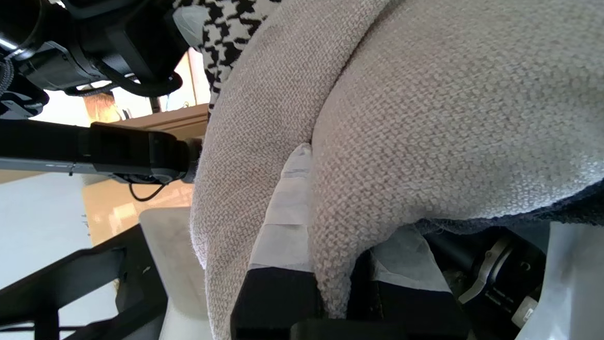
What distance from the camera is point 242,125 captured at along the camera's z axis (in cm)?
15.2

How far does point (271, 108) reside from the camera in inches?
5.86

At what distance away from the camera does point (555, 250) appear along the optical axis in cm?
39.7

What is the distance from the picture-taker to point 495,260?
50.8 centimetres

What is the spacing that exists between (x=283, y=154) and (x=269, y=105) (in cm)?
2.3

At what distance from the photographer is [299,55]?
14.2 cm

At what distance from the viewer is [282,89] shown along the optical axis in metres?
0.146

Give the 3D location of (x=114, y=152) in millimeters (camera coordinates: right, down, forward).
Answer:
(-285, -26, 504)

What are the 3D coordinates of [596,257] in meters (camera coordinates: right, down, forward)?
(0.330, 0.098, 0.373)

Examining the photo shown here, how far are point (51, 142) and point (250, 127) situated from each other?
0.446 metres

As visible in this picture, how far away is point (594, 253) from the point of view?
37.4cm

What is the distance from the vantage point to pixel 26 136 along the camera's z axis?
0.441 meters

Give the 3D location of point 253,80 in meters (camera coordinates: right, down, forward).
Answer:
(-0.022, -0.041, 0.154)

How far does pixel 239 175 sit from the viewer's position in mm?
144
